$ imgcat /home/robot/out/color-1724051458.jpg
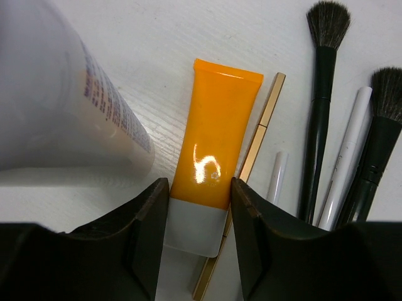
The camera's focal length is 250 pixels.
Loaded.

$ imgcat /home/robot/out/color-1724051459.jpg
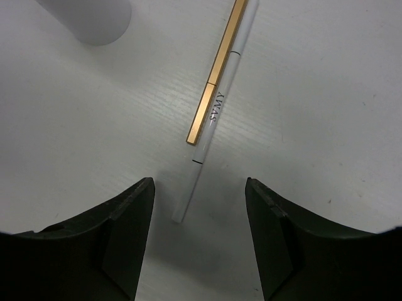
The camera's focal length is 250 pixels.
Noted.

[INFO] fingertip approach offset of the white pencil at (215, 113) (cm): 3.9
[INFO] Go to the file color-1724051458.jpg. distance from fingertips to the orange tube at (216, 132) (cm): 3.3
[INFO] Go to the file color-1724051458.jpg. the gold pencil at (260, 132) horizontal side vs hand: right
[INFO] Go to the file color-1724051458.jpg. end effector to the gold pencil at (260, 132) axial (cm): 3.1
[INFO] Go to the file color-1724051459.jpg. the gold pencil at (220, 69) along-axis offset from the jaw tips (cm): 5.9
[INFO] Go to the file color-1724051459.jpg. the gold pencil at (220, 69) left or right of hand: right
